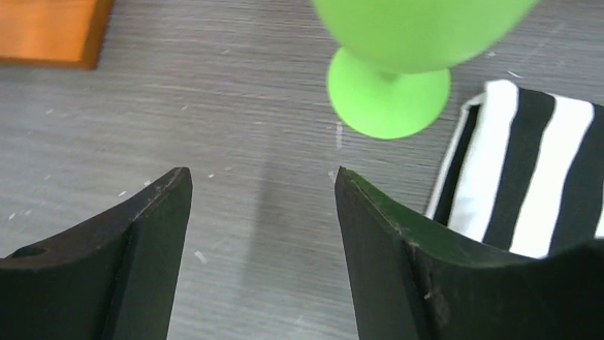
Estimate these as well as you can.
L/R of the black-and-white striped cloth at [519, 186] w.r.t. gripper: right
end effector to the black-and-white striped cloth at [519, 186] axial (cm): 3
